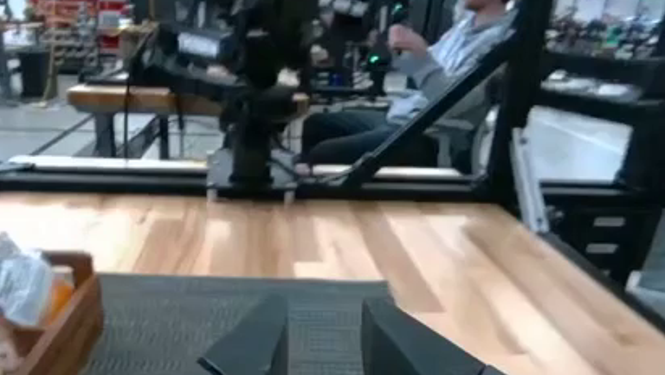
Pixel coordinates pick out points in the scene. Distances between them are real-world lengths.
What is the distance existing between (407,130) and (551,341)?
0.372 m

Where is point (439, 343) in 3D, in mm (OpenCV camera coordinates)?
(16, 24, 80)

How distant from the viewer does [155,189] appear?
717 millimetres

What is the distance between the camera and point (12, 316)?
0.311m

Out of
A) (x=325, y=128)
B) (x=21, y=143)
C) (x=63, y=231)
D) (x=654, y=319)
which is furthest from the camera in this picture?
(x=21, y=143)

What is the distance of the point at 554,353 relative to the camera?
0.421 m

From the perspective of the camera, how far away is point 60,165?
2.418ft

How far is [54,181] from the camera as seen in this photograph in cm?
69.5

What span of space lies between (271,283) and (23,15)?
16.135 feet

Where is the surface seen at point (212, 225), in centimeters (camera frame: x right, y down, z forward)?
(-14.6, 4.6, 62.3)

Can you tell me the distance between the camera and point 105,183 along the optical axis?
70.8 centimetres

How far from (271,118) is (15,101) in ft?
15.853

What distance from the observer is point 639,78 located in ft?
2.442

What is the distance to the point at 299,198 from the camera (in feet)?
2.421

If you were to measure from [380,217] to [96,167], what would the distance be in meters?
0.415

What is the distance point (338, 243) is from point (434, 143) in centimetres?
165.3

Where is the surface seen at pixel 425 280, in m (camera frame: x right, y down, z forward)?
(0.092, 0.093, 0.526)

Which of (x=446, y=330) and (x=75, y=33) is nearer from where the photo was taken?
(x=446, y=330)

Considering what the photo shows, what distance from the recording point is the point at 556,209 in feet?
2.589

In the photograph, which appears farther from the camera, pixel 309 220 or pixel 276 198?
pixel 276 198

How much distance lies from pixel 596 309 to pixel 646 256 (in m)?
0.410

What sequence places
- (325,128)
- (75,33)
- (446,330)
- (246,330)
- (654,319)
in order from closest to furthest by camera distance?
(246,330)
(446,330)
(654,319)
(325,128)
(75,33)

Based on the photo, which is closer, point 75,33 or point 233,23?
point 233,23
